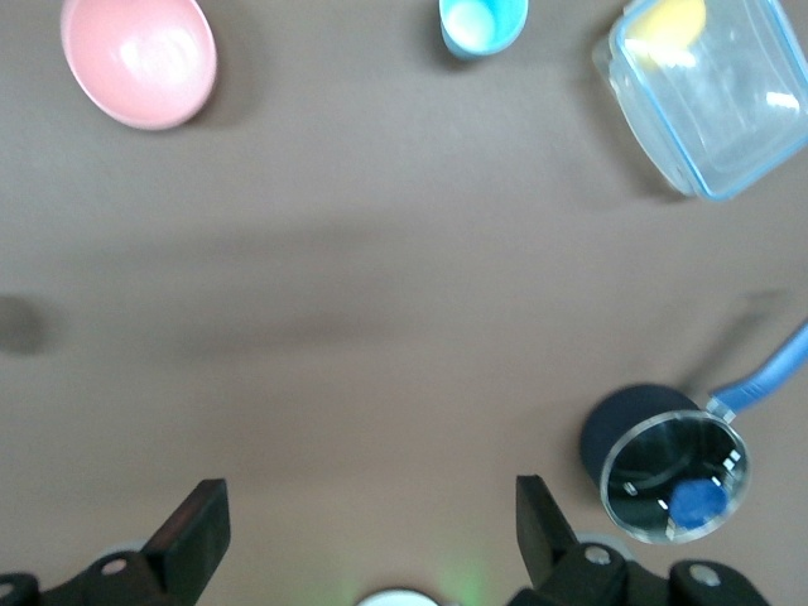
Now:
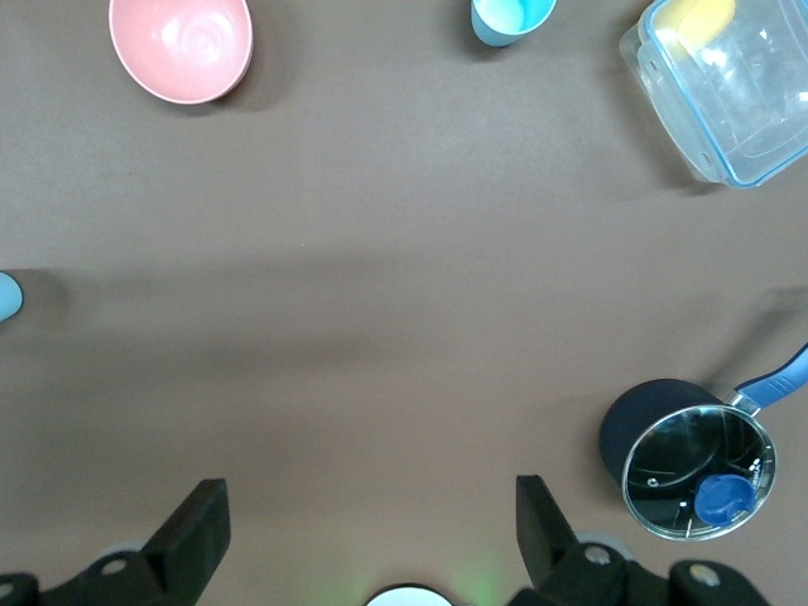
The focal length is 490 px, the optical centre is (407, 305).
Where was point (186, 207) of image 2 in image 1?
[156, 228]
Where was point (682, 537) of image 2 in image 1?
[659, 539]
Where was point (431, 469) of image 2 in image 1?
[414, 478]
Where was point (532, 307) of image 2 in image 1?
[510, 318]
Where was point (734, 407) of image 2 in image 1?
[709, 413]
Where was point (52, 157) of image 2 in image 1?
[13, 180]
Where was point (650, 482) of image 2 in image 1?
[627, 486]
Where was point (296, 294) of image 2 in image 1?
[273, 312]
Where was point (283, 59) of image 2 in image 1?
[249, 76]
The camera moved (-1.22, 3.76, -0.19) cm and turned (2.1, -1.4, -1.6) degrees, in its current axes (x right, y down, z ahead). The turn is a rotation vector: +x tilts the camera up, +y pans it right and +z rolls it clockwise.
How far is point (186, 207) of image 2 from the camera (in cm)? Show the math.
Same point in image 1: (156, 228)
Lens distortion: small
With the camera's turn undone = (156, 228) rotated by (-2.1, 1.4, 1.6) degrees = (174, 240)
Parallax in y = 240 - 207 = 33 px
Pixels from centre = 240 - 305 = -65 px
Depth = (focal length * move down - pixels from centre * move ahead) / parallax = (490 * 3.76 - (-65) * (-0.19)) / 33 = (1842.4 - 12.35) / 33 = 1830.05 / 33 = 55.5 cm
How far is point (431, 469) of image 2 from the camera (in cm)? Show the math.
Same point in image 1: (414, 478)
Lens distortion: small
With the camera's turn undone = (414, 478) rotated by (-2.1, 1.4, 1.6) degrees = (421, 499)
Parallax in y = 499 - 469 = 30 px
Pixels from centre = 499 - 305 = 194 px
Depth = (focal length * move down - pixels from centre * move ahead) / parallax = (490 * 3.76 - 194 * (-0.19)) / 30 = (1842.4 - (-36.86)) / 30 = 1879.26 / 30 = 62.6 cm
